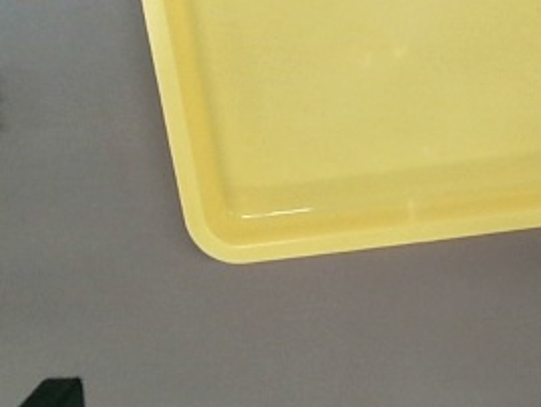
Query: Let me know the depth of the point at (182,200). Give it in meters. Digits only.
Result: 0.569
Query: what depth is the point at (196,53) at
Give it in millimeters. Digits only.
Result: 555
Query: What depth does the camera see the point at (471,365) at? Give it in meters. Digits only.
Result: 0.603
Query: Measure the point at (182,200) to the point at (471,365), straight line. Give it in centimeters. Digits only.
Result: 25.5
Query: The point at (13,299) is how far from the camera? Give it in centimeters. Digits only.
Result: 64.1
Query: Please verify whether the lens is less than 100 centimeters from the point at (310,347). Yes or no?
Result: yes
